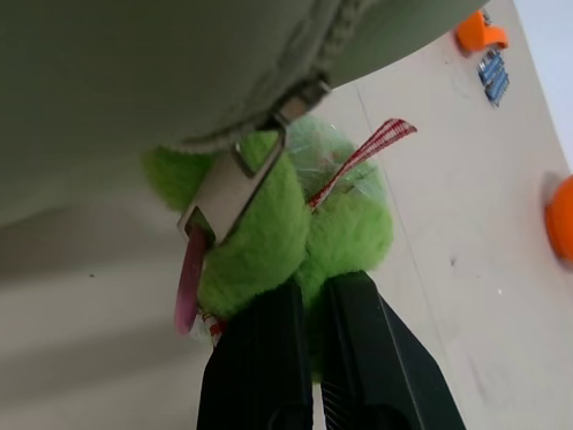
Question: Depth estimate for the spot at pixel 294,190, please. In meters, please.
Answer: Approx. 0.075 m.

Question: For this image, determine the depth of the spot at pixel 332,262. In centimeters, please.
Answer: Approx. 8.0 cm.

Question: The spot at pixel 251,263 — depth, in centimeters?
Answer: Approx. 7.3 cm.

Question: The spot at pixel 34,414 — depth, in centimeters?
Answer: Approx. 12.2 cm.

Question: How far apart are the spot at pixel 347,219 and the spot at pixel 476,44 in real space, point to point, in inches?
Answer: Approx. 16.1 in.

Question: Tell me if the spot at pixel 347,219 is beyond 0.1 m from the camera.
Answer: No.

